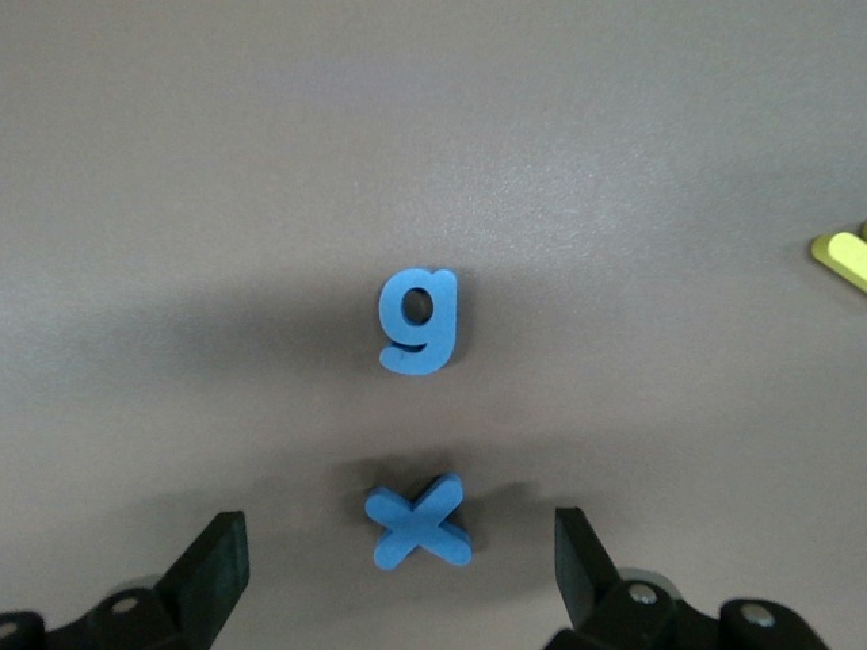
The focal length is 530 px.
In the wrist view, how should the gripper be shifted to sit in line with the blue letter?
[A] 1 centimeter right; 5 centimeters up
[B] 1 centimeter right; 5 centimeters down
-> [A]
